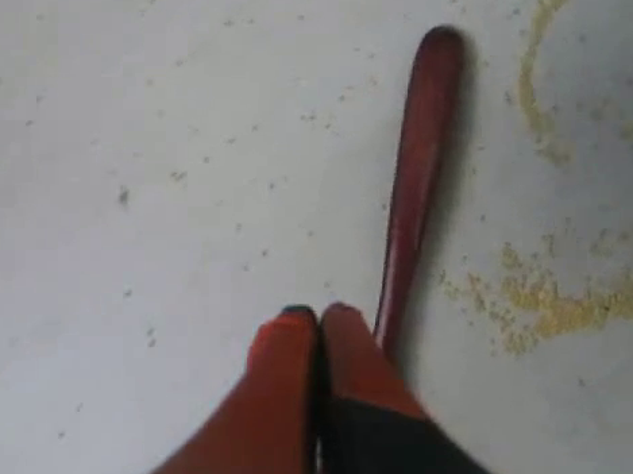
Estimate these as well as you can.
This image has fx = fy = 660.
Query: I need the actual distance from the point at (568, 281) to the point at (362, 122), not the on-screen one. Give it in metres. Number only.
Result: 0.076
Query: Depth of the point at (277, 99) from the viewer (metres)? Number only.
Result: 0.205
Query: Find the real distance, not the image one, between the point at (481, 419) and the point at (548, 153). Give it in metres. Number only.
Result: 0.080
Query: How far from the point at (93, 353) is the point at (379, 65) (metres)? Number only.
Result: 0.128
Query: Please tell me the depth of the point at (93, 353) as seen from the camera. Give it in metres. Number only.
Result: 0.217
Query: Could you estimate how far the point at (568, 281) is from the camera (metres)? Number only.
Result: 0.194
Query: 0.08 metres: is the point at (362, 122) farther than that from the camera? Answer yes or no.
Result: Yes
